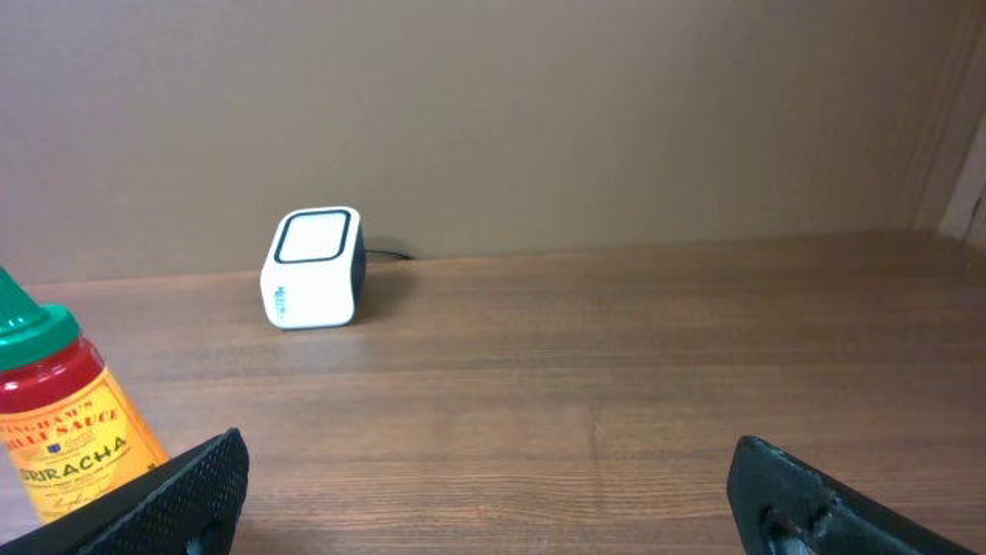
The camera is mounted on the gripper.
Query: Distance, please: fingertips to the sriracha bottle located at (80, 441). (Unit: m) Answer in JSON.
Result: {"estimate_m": 0.240}
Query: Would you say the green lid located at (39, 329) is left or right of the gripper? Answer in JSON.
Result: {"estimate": "left"}
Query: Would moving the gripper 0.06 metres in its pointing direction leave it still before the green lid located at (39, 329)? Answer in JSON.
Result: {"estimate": true}
